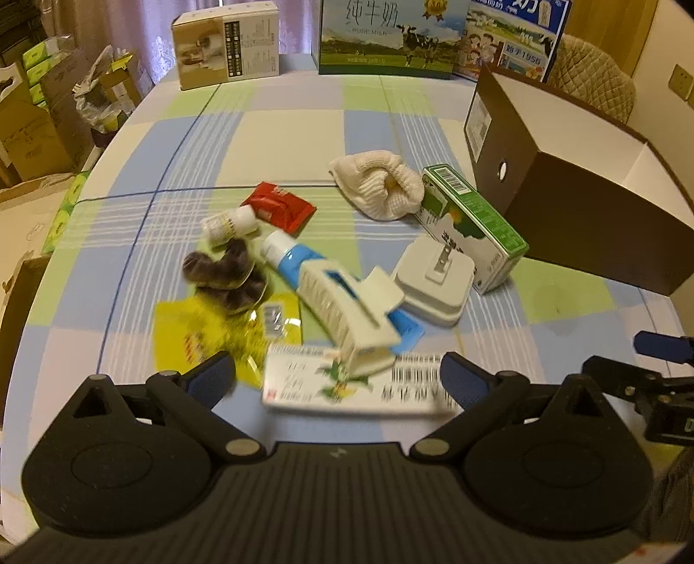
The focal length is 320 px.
whether point (418,339) is farther from the viewer than point (315,84)
Answer:
no
Range to point (402,168)?
Answer:
It's about 27.5 cm away.
How much is the distance from point (289,276) to point (454,456)?
Answer:
I get 20.6 cm.
